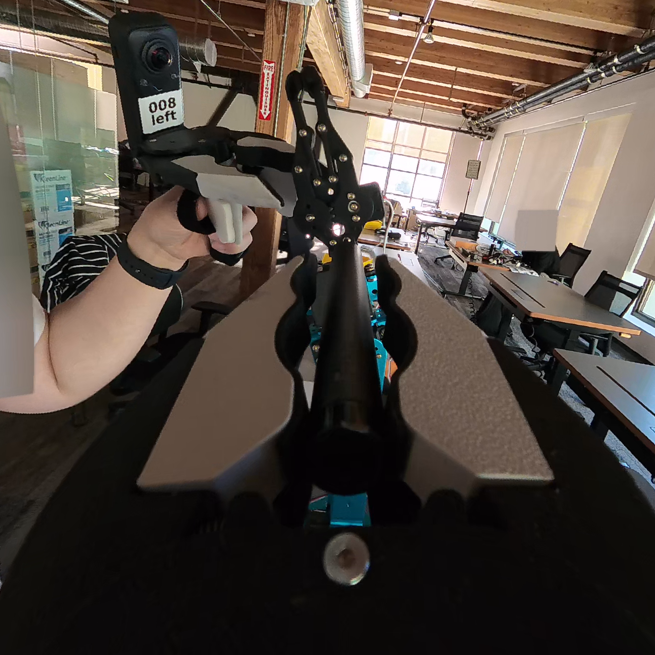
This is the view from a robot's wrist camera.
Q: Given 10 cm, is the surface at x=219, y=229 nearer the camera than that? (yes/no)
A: No
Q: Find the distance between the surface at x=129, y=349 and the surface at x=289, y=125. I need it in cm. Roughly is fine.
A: 336 cm
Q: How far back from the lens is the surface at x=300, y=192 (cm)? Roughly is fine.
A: 21 cm
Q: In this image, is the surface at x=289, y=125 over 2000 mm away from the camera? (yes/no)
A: Yes
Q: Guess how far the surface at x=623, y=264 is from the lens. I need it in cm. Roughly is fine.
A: 435 cm
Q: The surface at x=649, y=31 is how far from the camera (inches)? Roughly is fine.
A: 128 in
